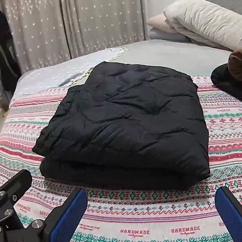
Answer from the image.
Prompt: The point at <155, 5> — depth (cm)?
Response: Its depth is about 227.0 cm.

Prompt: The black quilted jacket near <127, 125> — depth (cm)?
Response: Its depth is about 27.8 cm.

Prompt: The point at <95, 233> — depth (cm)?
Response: Its depth is about 19.8 cm.

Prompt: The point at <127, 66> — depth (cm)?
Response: Its depth is about 44.8 cm.

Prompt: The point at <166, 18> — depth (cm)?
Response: Its depth is about 136.8 cm.

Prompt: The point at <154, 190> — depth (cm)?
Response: Its depth is about 24.8 cm.

